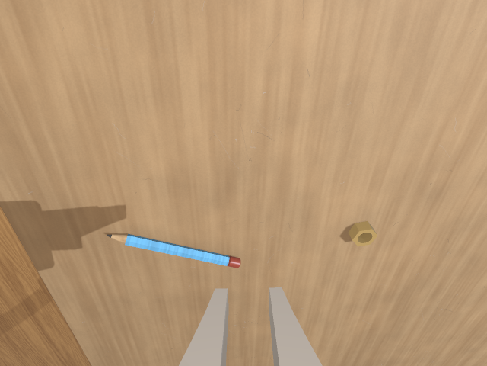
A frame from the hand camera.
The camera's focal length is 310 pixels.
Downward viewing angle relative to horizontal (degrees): 54
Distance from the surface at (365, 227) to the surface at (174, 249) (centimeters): 13.7
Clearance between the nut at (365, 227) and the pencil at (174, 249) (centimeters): 8.3
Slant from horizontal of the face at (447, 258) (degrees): 0
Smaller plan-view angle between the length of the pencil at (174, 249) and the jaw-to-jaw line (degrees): 24
